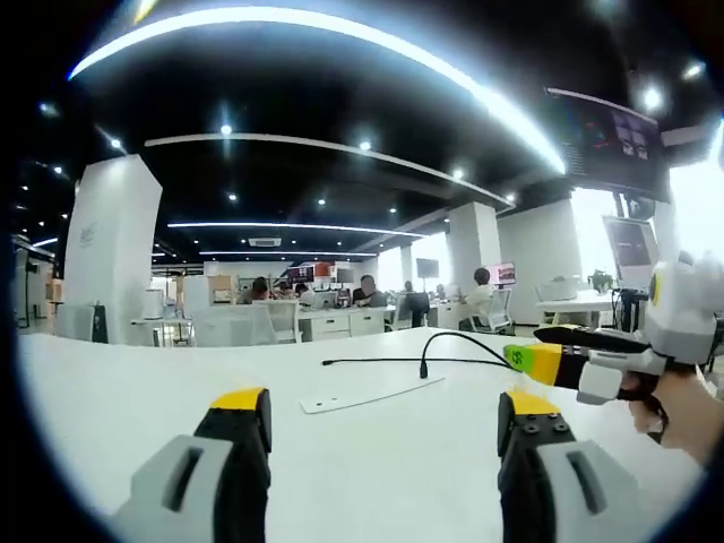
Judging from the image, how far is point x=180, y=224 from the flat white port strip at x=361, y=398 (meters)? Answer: I get 5.381 meters.
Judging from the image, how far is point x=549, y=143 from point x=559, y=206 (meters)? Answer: I get 2.178 meters.
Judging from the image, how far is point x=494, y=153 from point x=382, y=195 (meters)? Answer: I get 2.174 meters.
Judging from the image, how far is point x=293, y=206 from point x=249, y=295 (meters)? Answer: I get 2.362 meters.
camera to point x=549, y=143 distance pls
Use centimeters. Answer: Depth: 231.2 centimeters.
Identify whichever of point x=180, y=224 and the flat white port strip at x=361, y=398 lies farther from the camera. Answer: Point x=180, y=224, by depth.
